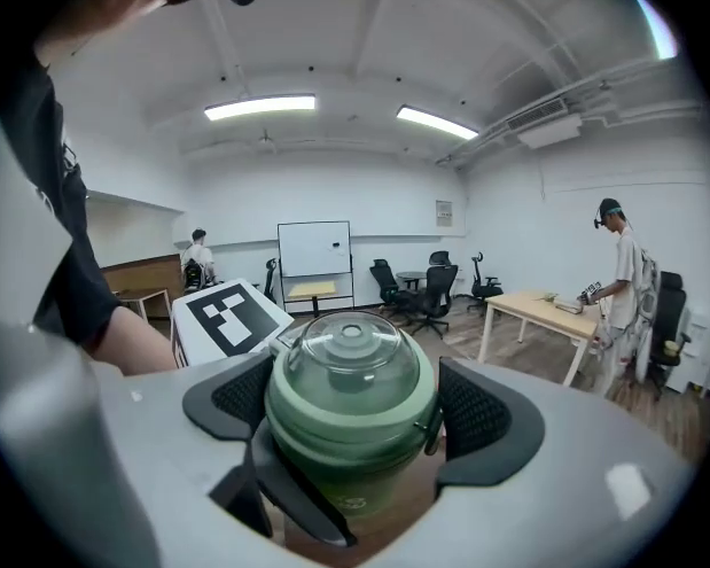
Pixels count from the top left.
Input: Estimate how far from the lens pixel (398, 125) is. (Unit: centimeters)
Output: 223.3 cm
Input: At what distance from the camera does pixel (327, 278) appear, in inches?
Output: 125.5 in
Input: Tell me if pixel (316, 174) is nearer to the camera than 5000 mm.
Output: yes
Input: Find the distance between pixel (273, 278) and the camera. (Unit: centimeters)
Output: 300.1 cm
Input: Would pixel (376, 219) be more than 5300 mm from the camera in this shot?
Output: no
